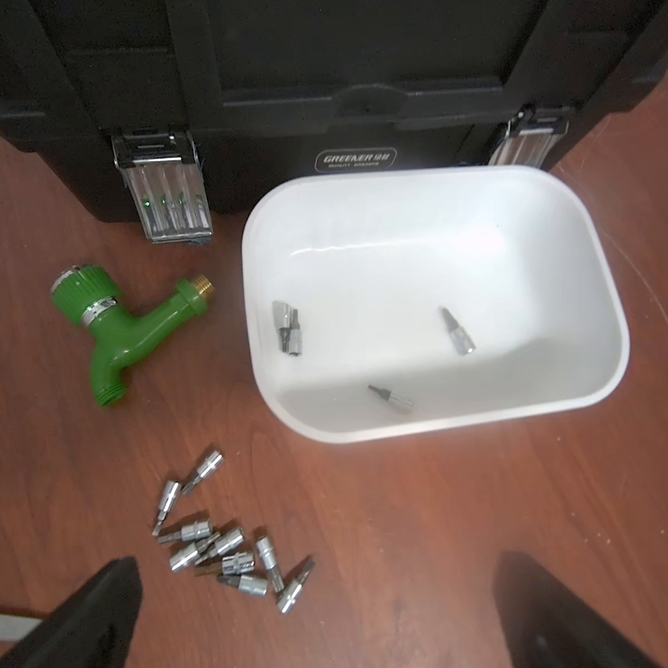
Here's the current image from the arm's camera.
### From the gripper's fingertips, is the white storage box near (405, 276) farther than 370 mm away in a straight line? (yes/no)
no

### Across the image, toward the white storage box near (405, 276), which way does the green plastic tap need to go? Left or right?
right

